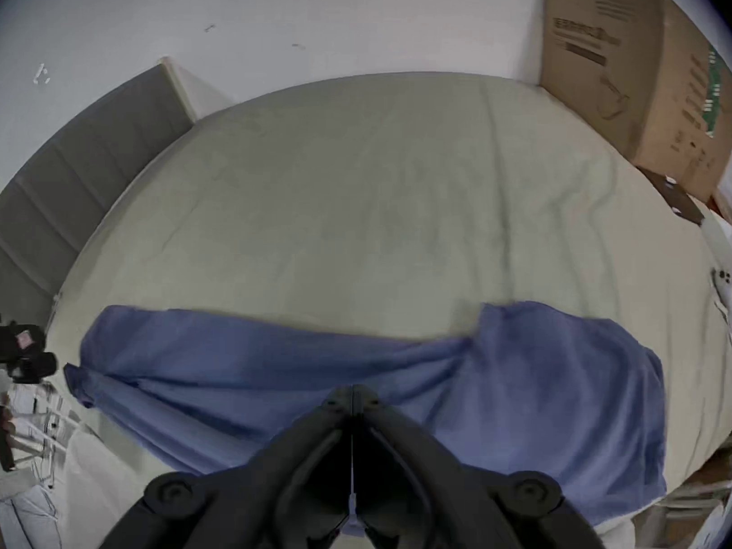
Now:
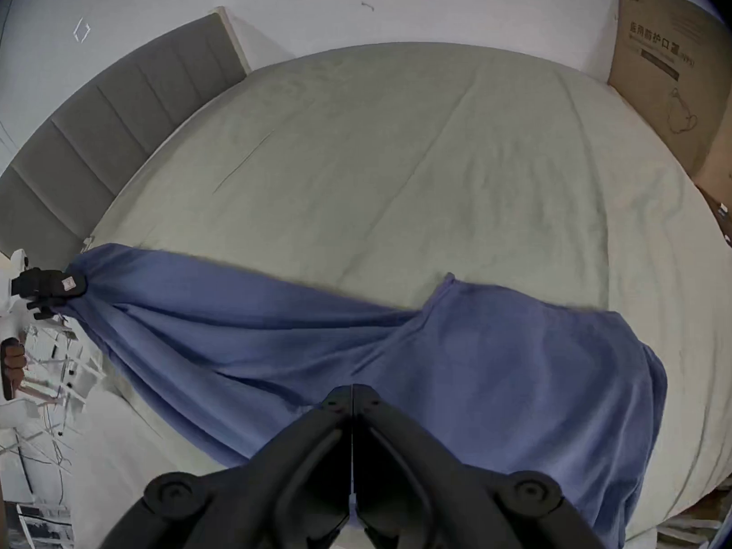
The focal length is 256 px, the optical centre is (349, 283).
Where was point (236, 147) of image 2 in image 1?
[178, 203]
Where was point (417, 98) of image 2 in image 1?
[335, 137]
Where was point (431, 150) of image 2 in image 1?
[338, 190]
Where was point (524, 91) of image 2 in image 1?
[442, 110]
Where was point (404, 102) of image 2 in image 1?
[322, 144]
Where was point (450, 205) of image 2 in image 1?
[348, 242]
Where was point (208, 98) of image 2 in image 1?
[159, 149]
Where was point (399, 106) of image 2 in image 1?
[317, 149]
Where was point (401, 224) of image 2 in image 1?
[304, 266]
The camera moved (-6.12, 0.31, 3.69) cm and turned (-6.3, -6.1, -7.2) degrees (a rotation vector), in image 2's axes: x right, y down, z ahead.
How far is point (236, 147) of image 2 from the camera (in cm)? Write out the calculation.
In image 1: (178, 203)
Lens distortion: too large to triangulate
Estimated depth ≈ 39.1 cm
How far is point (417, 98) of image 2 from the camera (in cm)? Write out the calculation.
In image 1: (335, 137)
Lens distortion: too large to triangulate
Estimated depth ≈ 35.0 cm
